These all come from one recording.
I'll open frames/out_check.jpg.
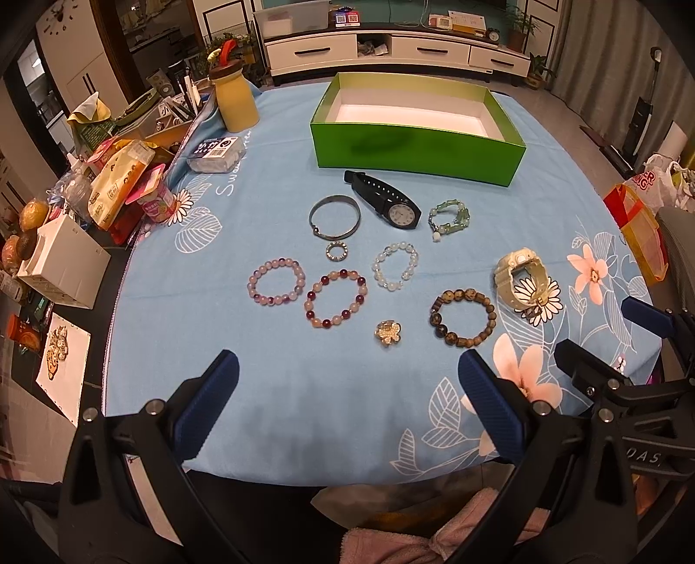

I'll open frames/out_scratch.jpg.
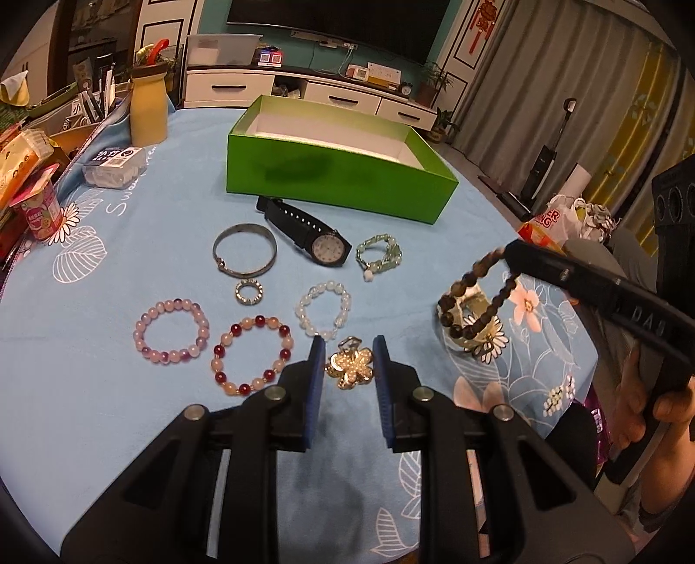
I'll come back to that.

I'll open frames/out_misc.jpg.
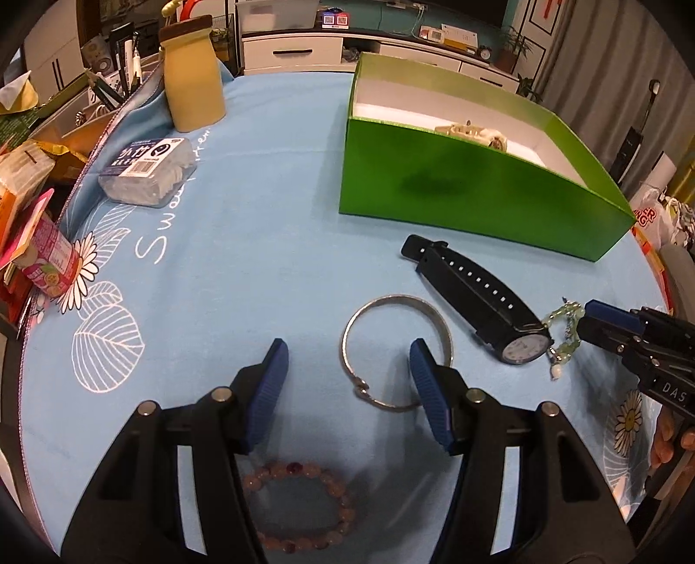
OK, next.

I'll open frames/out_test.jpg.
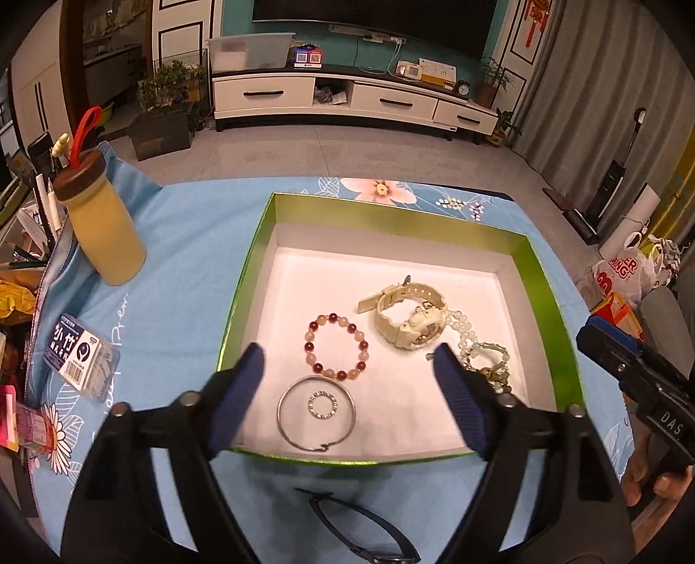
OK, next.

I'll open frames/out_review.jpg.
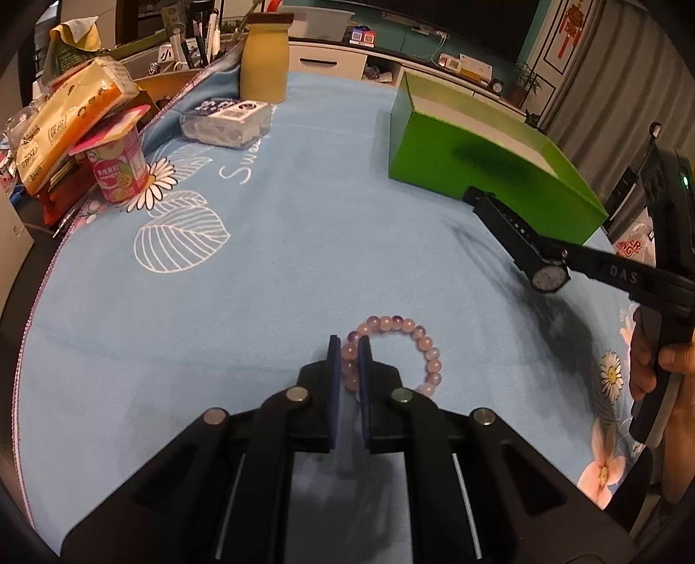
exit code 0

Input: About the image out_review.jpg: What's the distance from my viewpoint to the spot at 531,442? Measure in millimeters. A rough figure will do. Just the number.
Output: 118
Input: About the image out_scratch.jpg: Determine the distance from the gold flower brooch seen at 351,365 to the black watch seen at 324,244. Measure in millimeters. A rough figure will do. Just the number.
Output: 135
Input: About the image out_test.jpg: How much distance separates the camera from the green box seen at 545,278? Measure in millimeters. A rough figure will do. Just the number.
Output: 215
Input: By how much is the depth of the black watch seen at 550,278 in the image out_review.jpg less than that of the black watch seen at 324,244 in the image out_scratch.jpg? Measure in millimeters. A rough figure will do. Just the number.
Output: 78
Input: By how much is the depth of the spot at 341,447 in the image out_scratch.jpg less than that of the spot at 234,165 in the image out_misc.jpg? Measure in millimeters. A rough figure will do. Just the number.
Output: 58
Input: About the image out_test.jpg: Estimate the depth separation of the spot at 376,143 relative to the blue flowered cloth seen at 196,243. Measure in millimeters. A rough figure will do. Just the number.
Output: 1221
